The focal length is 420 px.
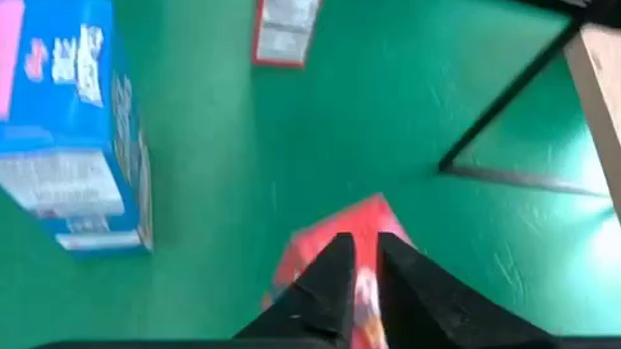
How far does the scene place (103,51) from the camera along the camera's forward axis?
0.161m

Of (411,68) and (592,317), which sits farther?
(411,68)

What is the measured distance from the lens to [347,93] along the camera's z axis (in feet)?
1.122

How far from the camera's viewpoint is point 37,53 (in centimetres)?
15.2

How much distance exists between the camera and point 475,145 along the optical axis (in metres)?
0.340

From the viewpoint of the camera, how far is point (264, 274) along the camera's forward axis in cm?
26.0

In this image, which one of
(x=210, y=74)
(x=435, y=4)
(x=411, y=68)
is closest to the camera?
(x=210, y=74)

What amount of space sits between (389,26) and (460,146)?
0.524ft

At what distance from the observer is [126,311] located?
9.28 inches

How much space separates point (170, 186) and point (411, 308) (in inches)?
9.04

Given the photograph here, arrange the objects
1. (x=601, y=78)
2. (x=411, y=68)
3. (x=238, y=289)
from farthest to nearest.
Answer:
1. (x=411, y=68)
2. (x=238, y=289)
3. (x=601, y=78)

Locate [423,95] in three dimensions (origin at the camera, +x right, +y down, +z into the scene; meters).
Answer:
(0.098, -0.069, 0.357)

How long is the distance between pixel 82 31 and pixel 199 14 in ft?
0.679

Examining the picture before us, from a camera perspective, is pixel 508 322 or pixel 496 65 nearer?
pixel 508 322

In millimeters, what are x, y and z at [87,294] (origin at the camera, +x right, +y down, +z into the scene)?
(-123, 67, 236)

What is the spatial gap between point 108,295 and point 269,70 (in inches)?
7.80

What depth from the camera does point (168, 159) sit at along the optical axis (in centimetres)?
28.5

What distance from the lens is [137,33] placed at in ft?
1.087

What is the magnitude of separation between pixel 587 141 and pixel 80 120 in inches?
15.71

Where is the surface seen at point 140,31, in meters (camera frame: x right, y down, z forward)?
(-0.131, -0.111, 0.332)

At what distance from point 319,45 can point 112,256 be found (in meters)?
0.231

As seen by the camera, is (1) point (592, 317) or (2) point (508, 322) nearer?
(2) point (508, 322)

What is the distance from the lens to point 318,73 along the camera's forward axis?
347mm
